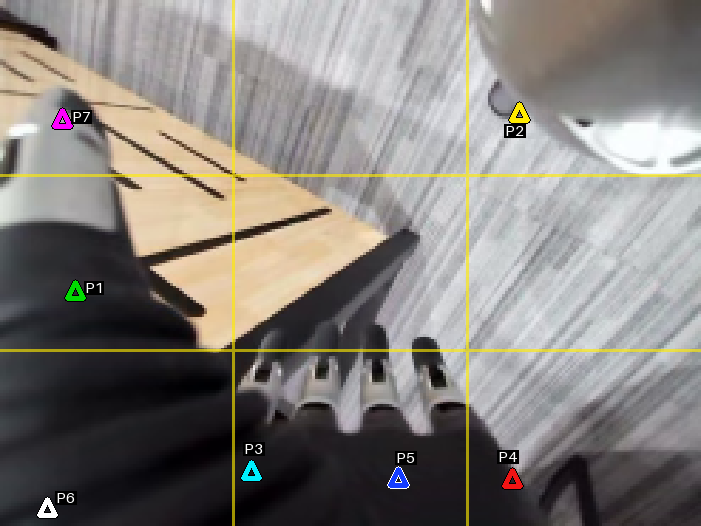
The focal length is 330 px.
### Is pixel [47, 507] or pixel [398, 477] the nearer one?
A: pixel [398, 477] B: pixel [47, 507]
B

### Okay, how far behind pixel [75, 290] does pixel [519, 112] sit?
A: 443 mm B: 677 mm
A

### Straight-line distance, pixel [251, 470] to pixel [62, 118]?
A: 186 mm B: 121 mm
B

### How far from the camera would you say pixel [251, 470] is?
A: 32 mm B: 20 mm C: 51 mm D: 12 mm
C

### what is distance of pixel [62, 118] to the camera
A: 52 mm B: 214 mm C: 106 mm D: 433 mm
C

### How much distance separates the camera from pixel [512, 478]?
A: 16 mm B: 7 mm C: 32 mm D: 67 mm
D

